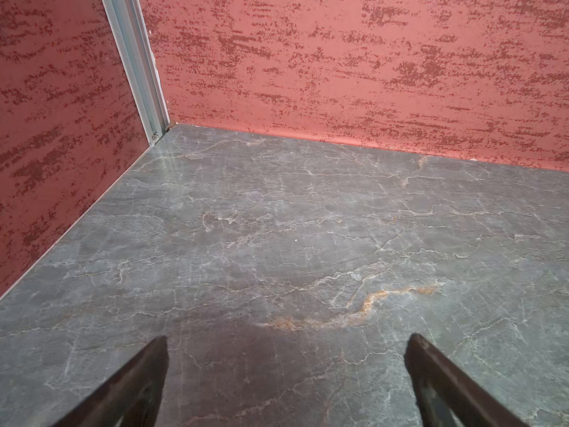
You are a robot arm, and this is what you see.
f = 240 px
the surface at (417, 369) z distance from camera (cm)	8.6
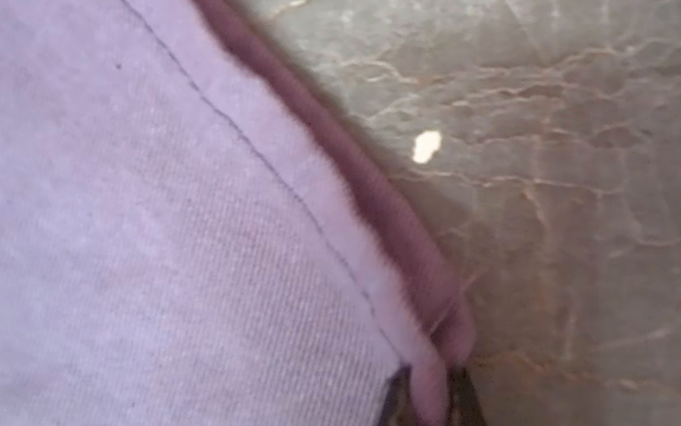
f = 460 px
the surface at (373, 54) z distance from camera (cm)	10.1
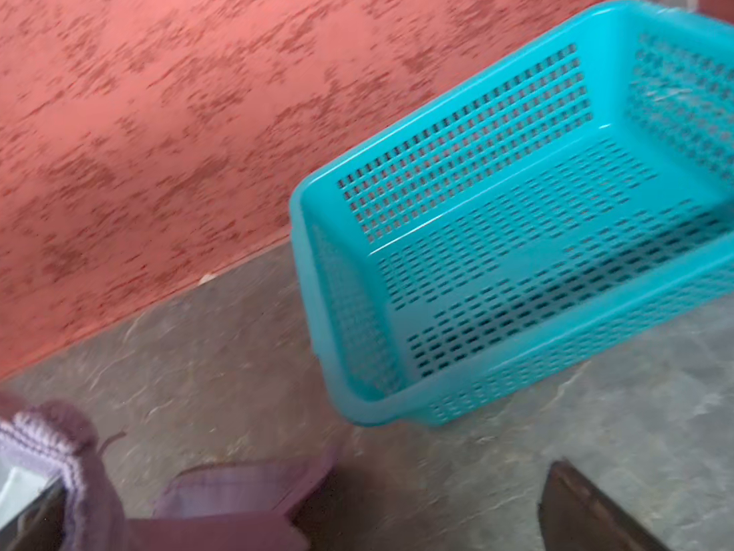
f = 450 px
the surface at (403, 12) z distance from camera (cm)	45.2
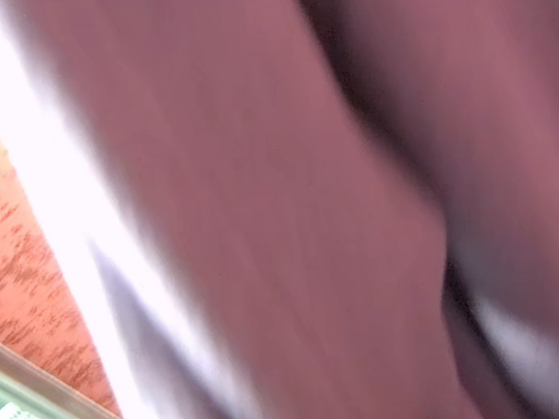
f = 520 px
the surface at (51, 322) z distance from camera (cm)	70.0
